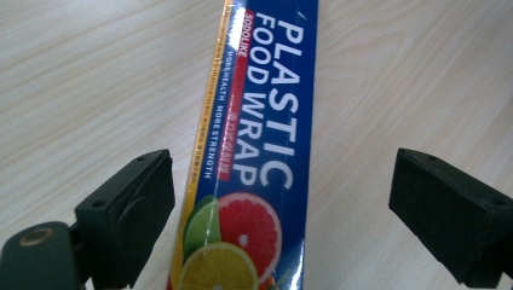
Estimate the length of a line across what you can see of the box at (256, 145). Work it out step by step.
Actual size ≈ 4.9 cm
Edges: (194, 142), (310, 148)
Apparent size = √((310 − 194)² + (148 − 142)²) = 116 px
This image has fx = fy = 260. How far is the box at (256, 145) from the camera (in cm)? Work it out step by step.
Depth = focal length × actual size ÷ apparent size = 260 × 4.9 ÷ 116 = 11.0 cm
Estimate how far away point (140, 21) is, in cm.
17.6
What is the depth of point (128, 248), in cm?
6.7
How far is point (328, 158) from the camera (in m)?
0.174
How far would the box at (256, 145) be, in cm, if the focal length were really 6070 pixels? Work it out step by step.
Depth = focal length × actual size ÷ apparent size = 6070 × 4.9 ÷ 116 = 256.4 cm
